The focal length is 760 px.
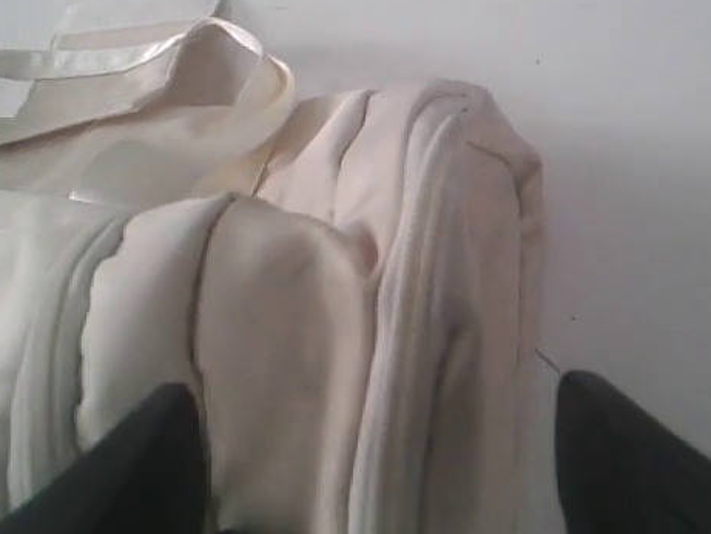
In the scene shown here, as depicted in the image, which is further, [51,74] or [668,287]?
[51,74]

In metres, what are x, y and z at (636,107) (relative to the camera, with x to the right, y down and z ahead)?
(0.134, -0.076, 0.362)

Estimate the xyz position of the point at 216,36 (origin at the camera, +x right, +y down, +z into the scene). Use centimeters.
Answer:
(-8.0, -13.3, 43.7)

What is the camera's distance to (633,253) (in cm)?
33.5

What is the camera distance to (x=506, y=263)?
1.041 ft

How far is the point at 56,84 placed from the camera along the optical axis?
457 mm

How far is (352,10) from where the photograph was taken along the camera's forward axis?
17.24 inches

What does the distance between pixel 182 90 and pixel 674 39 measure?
26.0 centimetres

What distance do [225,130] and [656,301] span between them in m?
0.219

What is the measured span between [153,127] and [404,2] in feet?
0.515

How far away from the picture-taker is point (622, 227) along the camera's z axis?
341mm

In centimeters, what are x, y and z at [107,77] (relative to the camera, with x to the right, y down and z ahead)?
(-14.5, -11.0, 44.5)

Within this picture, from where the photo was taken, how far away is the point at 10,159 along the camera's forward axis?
0.432 meters

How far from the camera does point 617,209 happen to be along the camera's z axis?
34.5 centimetres

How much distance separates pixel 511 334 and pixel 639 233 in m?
0.079

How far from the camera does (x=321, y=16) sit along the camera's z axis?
1.454 ft

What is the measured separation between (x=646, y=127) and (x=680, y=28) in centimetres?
5.7

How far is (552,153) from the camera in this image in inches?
14.40

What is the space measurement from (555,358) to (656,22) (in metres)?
0.180
